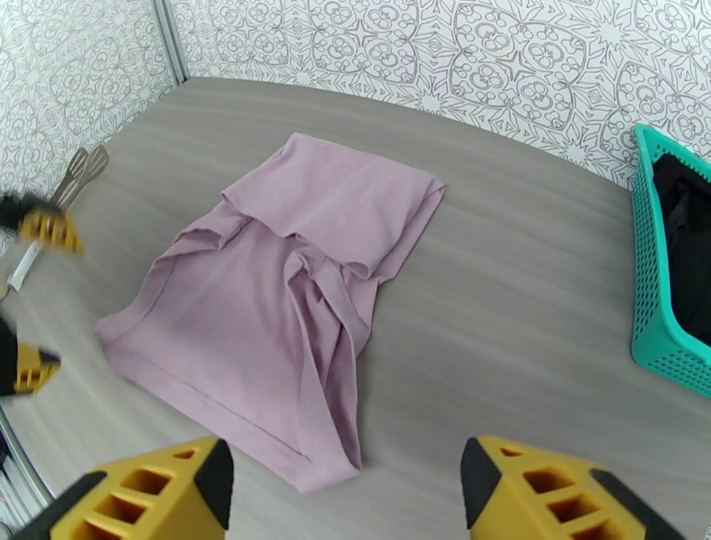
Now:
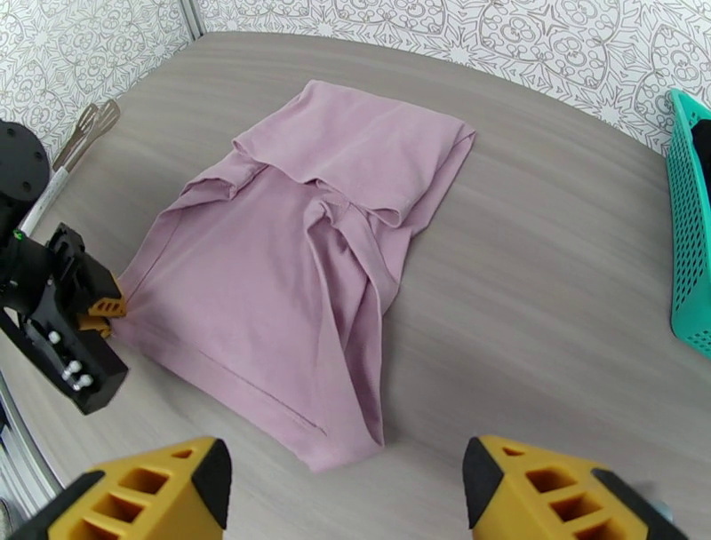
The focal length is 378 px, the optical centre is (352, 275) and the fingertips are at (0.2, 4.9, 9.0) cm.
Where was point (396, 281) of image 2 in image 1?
[368, 326]
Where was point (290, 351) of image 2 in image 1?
[276, 390]
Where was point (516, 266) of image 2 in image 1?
[479, 310]
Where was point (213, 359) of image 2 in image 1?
[209, 396]
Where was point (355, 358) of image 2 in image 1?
[333, 395]
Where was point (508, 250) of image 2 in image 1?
[472, 296]
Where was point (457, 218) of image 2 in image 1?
[424, 267]
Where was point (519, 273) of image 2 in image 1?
[482, 317]
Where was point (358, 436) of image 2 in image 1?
[339, 462]
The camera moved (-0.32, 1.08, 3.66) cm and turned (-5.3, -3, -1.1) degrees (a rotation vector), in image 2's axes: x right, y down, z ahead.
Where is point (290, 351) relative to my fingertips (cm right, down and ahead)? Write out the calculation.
In image 1: (276, 390)
Lens distortion: small
Corrected for the turn = (276, 390) rotated by (5.3, 3, 1.1) degrees = (296, 351)
Parallax in x = 296 - 290 = 6 px, too small to triangulate
Depth ~ 27.2 cm
Right of the camera ~ -4.6 cm
Down from the camera ~ 5.6 cm
Offset = (right, down, depth) - fingertips = (-4.6, 5.6, 27.2) - (0.2, 4.9, 9.0) = (-4.8, 0.7, 18.2) cm
Between the fingers? no
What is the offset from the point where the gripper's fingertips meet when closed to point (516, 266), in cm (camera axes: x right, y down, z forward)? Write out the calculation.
In image 1: (479, 310)
Lens distortion: too large to triangulate
Depth ~ 29.1 cm
Right of the camera ~ 13.7 cm
Down from the camera ~ -0.7 cm
Offset = (right, down, depth) - fingertips = (13.7, -0.7, 29.1) - (0.2, 4.9, 9.0) = (13.5, -5.6, 20.1) cm
Between the fingers? no
